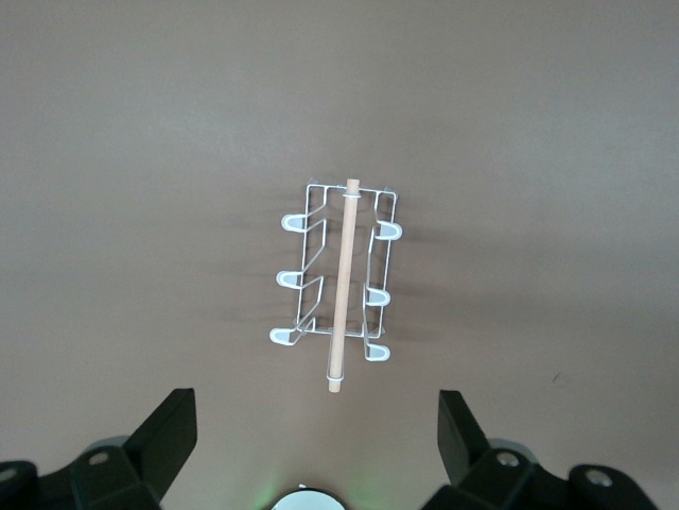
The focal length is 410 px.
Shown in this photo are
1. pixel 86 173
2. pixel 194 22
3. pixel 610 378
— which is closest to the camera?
pixel 194 22

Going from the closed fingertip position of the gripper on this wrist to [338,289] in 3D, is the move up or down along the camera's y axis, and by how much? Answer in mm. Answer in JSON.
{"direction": "up", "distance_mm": 29}

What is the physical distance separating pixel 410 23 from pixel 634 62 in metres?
0.320

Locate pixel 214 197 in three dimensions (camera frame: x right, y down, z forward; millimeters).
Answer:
(-195, -95, 624)

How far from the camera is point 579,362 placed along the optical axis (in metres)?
0.659

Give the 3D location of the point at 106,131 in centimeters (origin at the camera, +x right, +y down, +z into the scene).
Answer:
(-35.3, -19.2, 61.0)

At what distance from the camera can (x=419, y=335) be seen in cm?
65.8

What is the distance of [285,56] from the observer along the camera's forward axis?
1.915 ft

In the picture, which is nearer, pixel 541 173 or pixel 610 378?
pixel 541 173

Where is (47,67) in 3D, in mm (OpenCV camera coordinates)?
(-431, -280, 595)

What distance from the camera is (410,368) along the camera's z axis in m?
0.669

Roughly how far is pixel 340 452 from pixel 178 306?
0.365m

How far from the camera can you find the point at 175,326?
66.6 centimetres

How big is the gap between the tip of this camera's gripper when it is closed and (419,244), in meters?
0.490

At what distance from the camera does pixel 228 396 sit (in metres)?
0.688

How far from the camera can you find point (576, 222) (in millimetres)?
616

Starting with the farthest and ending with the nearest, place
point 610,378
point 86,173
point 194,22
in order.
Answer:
1. point 610,378
2. point 86,173
3. point 194,22

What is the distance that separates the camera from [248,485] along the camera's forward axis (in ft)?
2.360

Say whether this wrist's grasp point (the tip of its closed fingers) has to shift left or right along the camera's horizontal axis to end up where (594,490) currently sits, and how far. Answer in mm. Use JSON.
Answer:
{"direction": "right", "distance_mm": 67}

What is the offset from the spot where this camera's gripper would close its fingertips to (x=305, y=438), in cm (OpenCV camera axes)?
(-5.4, 24.2, 53.4)

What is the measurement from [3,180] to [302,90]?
0.481 meters

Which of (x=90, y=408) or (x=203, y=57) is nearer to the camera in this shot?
(x=203, y=57)

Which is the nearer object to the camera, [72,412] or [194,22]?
[194,22]

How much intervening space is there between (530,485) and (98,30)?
2.407ft

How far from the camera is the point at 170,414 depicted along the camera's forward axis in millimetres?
129

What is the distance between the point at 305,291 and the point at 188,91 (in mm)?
342

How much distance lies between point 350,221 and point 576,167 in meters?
0.380
